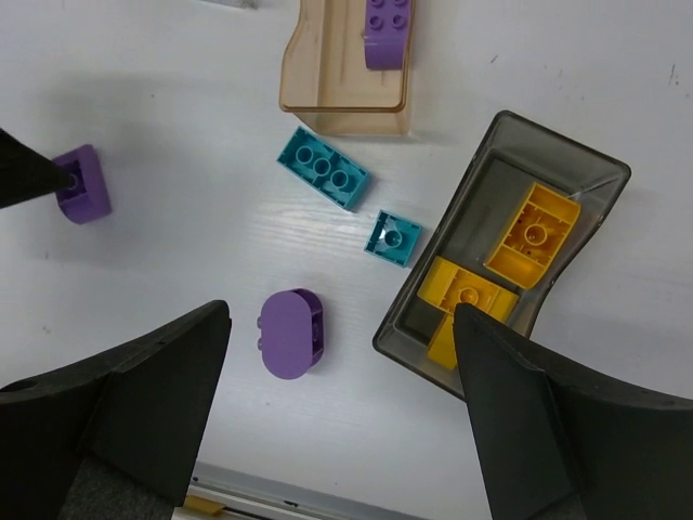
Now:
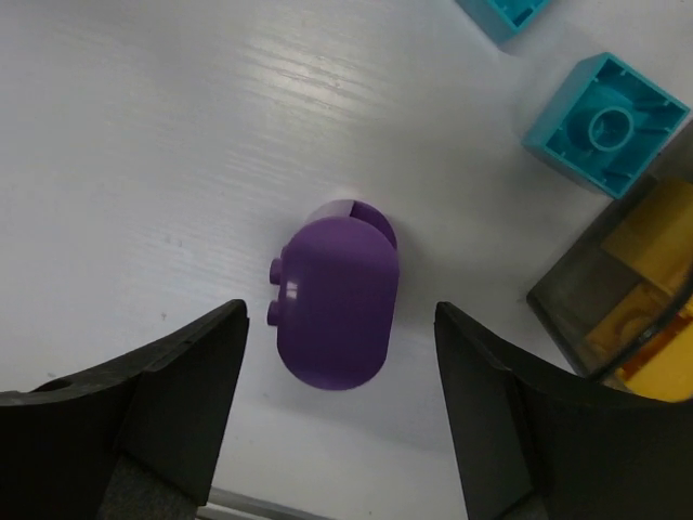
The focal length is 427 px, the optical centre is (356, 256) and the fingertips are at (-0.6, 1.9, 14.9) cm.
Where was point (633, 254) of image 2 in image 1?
[423, 293]
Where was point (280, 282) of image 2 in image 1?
[261, 327]
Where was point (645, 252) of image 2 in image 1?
[427, 292]
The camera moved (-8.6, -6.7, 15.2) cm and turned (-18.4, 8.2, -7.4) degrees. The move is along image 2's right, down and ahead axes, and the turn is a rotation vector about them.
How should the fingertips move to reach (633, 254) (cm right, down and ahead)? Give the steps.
Match in image 1: (423, 293)
Lens distortion: small
Corrected for the turn = (423, 293) rotated by (18.4, -8.2, 7.4) degrees = (365, 159)
Parallax in x = 365 - 633 = -268 px
Pixels from centre = 365 - 356 = 9 px
Depth = (focal length · move right - pixels from centre · move ahead) / parallax = (427 · (-8.6) - 9 · 15.2) / (-268) = (-3672.2 - 136.8) / (-268) = -3809 / (-268) = 14.2 cm
Right of the camera ≈ 9.4 cm
Down from the camera ≈ -0.1 cm
From the fingertips = (right, down, depth) - fingertips = (9.4, -0.1, 14.2) - (-0.6, 1.9, 14.9) = (10.0, -2.0, -0.7) cm
Between the fingers? no
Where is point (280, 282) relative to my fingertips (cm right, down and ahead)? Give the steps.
Match in image 1: (261, 327)
Lens distortion: small
Corrected for the turn = (261, 327) rotated by (18.4, -8.2, 7.4) degrees = (194, 171)
Parallax in y = 171 - 282 = -111 px
Pixels from centre = 171 - 256 = -85 px
Depth = (focal length · move down - pixels from centre · move ahead) / parallax = (427 · (-6.7) - (-85) · 15.2) / (-111) = (-2860.9 - (-1292)) / (-111) = -1568.9 / (-111) = 14.1 cm
Right of the camera = (x - centre x) · depth / focal length = (280 - 356) · 14.1 / 427 = -2.5 cm
Down from the camera = (y - centre y) · depth / focal length = (282 - 256) · 14.1 / 427 = 0.9 cm
From the fingertips = (right, down, depth) - fingertips = (-2.5, 0.9, 14.1) - (-0.6, 1.9, 14.9) = (-1.9, -1.0, -0.8) cm
Between the fingers? maybe
